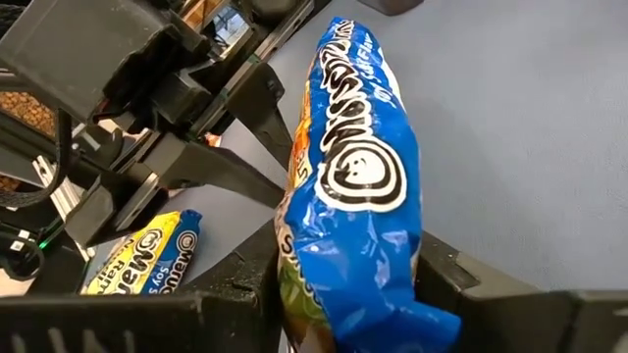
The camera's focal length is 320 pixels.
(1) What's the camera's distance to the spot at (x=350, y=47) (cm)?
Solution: 10.9
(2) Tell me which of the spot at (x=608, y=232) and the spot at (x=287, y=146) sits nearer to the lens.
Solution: spot at (x=608, y=232)
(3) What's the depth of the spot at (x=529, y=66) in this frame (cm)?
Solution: 15.3
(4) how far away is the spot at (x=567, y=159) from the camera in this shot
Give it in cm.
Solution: 11.9
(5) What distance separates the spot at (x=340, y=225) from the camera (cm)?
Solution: 6.3
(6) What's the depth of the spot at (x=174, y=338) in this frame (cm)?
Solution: 3.5
